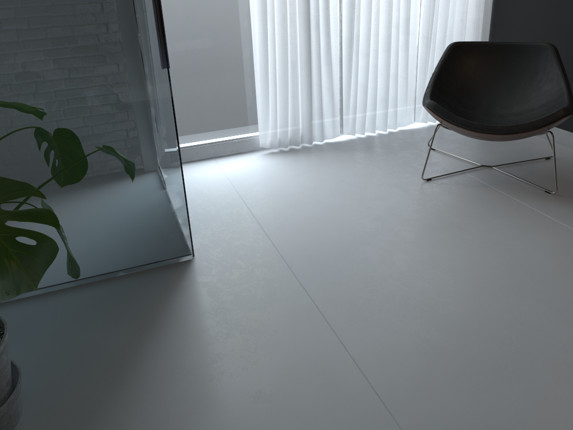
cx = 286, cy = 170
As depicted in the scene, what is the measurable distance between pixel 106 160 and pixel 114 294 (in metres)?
0.53

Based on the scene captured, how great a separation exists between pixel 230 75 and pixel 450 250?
1821 mm

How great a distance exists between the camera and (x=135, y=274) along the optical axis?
2.09 m

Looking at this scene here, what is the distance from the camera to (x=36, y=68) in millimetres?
1712

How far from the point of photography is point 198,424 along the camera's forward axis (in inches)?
54.5

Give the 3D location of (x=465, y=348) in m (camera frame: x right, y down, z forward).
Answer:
(0.58, 0.58, 1.60)

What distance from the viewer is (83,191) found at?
6.28 feet

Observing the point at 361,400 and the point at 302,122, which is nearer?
the point at 361,400

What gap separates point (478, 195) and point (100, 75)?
195cm

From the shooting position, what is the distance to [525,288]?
188 centimetres

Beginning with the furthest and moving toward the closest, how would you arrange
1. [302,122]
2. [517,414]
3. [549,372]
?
1. [302,122]
2. [549,372]
3. [517,414]

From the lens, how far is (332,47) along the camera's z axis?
3.32m

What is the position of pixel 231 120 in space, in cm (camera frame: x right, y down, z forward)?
(-37, -34, 336)

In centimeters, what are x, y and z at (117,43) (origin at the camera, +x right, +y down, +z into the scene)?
(-61, -46, 178)

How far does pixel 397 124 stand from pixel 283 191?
1299mm

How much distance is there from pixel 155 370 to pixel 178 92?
1.97m

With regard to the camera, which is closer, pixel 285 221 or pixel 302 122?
pixel 285 221

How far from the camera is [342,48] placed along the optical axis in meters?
3.32

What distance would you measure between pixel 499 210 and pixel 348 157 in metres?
1.05

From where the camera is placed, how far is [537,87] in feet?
9.47

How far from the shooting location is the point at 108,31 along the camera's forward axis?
1752 millimetres

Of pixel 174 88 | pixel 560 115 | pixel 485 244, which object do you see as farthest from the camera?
pixel 174 88

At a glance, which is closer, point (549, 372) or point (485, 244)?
point (549, 372)
